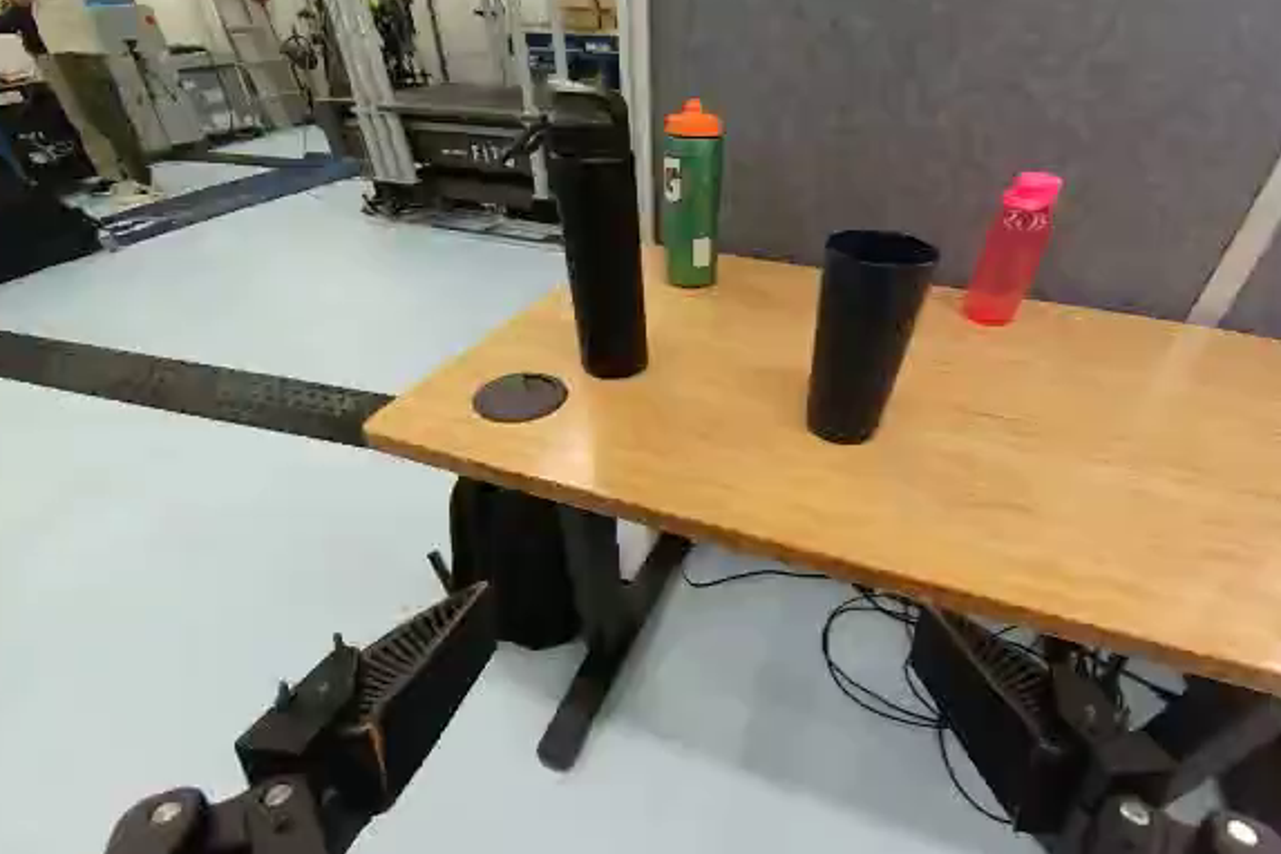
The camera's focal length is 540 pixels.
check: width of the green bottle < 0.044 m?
no
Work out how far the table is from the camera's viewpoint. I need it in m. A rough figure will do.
0.55 m
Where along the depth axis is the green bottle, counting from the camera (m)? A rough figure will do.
0.69 m
